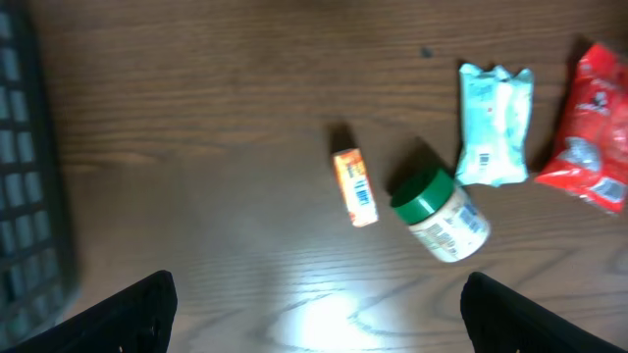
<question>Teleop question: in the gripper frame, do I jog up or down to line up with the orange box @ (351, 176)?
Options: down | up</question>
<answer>down</answer>
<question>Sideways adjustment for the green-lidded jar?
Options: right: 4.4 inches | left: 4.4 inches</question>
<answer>right: 4.4 inches</answer>
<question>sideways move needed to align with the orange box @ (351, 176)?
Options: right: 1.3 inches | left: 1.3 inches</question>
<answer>right: 1.3 inches</answer>
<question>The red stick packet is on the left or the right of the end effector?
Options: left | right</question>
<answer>right</answer>
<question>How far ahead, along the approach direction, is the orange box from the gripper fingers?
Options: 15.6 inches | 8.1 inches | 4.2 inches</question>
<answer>8.1 inches</answer>
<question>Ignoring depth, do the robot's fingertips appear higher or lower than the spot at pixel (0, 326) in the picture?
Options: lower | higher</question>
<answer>higher</answer>
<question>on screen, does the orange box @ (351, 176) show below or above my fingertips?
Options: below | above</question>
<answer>above</answer>
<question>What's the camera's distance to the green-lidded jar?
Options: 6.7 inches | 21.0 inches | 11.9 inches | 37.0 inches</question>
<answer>11.9 inches</answer>
